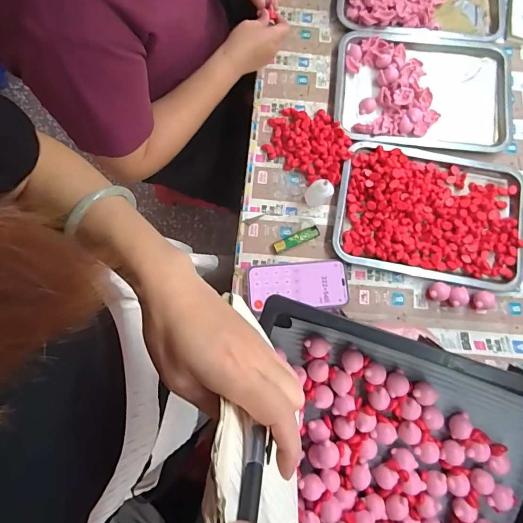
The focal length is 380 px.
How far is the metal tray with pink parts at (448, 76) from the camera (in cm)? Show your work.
Edge pixels: (335, 83), (511, 102)
True span parallel to the image plane ~ 32.1 cm
Apparent span = sqrt((511 - 335)**2 + (102 - 83)**2) = 177 px
Distance from the camera = focal length * true span / apparent span = 380 * 32.1 / 177 = 68.9 cm
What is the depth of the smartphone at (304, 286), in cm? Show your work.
Edge pixels: (247, 289), (346, 284)
True span parallel to the image plane ~ 16.2 cm
Apparent span = sqrt((346 - 247)**2 + (289 - 284)**2) = 99 px
Distance from the camera = focal length * true span / apparent span = 380 * 16.2 / 99 = 62.2 cm
